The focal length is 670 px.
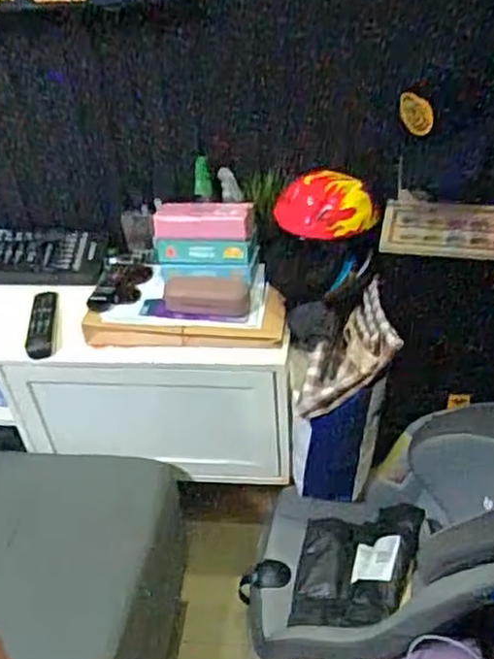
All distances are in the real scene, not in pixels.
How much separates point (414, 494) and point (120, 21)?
1.020m

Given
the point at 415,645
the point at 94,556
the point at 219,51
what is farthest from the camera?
the point at 94,556

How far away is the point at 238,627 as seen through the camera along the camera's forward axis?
1484 millimetres

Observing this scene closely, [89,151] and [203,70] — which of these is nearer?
[203,70]

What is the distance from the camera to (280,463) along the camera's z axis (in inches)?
54.05

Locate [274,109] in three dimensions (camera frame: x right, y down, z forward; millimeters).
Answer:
(51, -379, 1307)

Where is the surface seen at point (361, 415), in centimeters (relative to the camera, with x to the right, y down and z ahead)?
(24.0, 19.0, 138.3)

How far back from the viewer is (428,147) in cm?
131.8

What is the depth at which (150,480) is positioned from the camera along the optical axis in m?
1.426

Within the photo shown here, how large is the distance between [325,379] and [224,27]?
60.5 centimetres

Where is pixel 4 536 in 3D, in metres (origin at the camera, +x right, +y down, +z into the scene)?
(-0.539, 0.465, 1.435)

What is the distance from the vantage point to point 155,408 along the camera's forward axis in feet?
4.387

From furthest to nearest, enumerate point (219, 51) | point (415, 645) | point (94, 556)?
1. point (94, 556)
2. point (219, 51)
3. point (415, 645)

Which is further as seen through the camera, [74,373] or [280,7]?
[74,373]

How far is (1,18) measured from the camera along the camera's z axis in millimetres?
1352

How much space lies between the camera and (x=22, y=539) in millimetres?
1435

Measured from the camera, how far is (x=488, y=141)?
4.227 ft

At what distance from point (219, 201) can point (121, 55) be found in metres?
0.307

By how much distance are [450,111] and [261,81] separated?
13.31 inches

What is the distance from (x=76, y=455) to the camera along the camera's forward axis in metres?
1.448

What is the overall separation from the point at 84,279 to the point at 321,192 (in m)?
0.543

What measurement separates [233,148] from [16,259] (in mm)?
546

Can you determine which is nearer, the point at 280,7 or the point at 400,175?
the point at 280,7
